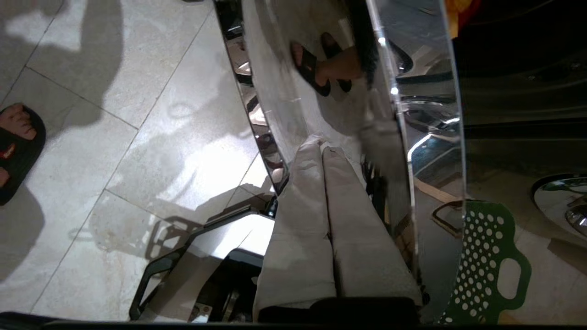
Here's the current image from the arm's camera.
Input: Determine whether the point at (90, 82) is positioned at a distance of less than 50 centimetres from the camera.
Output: No
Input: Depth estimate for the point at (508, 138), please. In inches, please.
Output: 26.1 inches
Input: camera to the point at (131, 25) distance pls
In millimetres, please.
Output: 992 millimetres
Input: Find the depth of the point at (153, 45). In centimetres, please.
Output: 99.9 centimetres
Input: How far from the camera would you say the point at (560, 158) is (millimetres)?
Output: 622 millimetres
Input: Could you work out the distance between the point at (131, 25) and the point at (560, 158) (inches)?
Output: 48.7 inches
